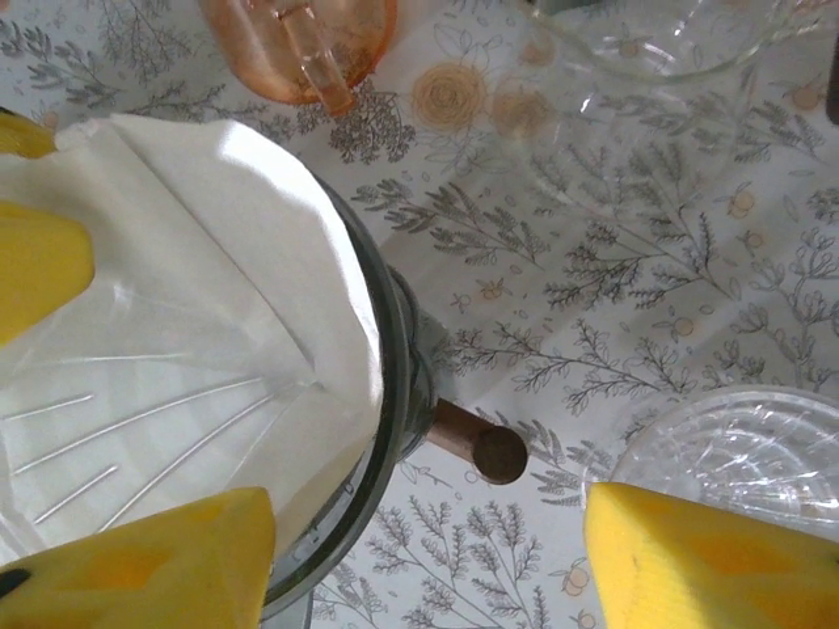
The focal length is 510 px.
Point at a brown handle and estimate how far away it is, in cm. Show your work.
Pixel: (493, 448)
Opposite edges: (433, 426), (524, 466)
Span in the image = √((524 − 433)² + (466 − 426)²) = 99 px
Real span ≈ 3.5 cm
Distance from the camera = focal length × real span ÷ span in the image = 510 × 3.5 ÷ 99 = 18.0 cm
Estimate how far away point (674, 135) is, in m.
0.261
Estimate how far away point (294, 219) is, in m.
0.109
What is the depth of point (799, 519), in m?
0.222
